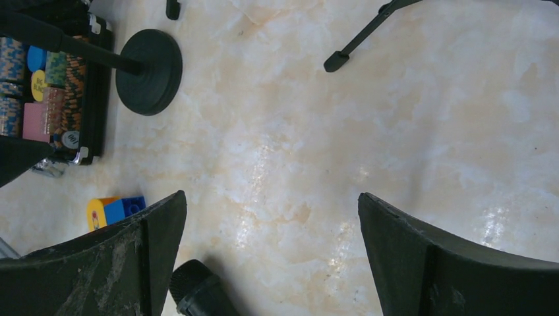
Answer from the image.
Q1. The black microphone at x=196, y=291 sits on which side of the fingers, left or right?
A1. Left, as far as I can tell.

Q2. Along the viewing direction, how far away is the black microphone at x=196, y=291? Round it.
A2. The black microphone at x=196, y=291 sits about 11 inches away.

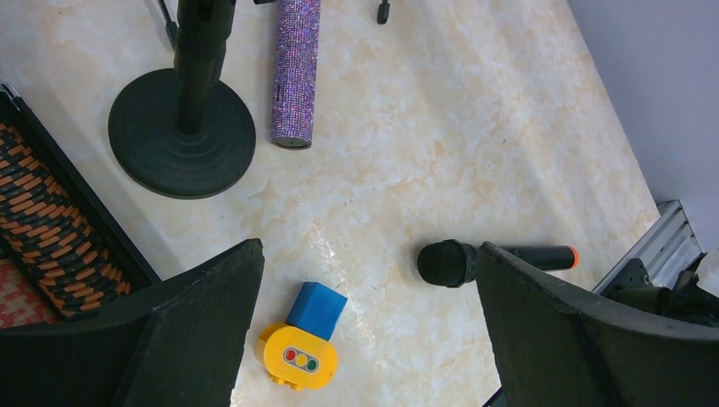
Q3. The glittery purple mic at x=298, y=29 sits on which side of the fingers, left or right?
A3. Left, as far as I can tell.

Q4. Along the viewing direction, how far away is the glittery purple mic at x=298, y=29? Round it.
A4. The glittery purple mic at x=298, y=29 sits about 13 inches away.

